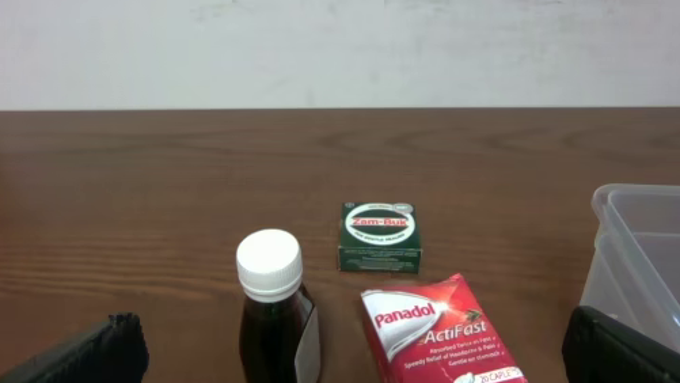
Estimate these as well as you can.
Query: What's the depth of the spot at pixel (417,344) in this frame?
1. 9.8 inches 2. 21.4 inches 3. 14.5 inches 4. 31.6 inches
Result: 1. 9.8 inches
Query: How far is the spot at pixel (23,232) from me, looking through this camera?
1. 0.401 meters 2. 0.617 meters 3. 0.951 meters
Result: 1. 0.401 meters
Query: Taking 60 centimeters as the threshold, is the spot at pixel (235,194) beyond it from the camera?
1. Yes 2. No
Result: 2. No
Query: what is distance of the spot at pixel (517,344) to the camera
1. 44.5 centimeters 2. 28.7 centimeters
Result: 2. 28.7 centimeters
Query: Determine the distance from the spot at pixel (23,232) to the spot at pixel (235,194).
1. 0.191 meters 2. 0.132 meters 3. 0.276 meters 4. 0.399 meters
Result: 1. 0.191 meters
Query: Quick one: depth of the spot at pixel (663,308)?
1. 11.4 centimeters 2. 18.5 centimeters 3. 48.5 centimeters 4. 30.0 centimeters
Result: 2. 18.5 centimeters
